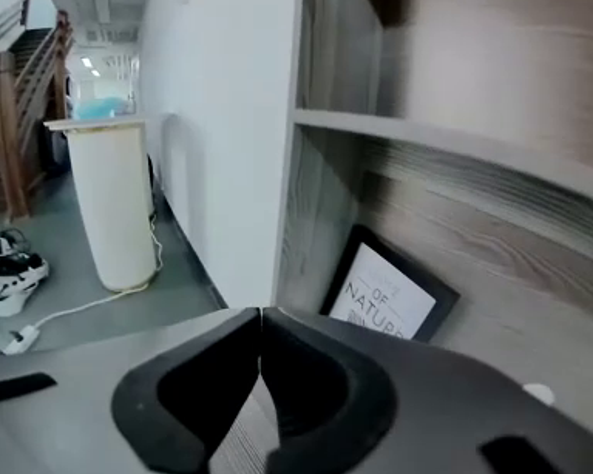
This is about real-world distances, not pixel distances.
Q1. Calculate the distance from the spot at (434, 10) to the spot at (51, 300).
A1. approximately 149.9cm

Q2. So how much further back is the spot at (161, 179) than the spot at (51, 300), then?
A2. approximately 104.9cm

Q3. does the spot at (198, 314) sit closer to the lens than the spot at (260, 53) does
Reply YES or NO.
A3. NO

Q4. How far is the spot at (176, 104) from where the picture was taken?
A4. approximately 100.9cm

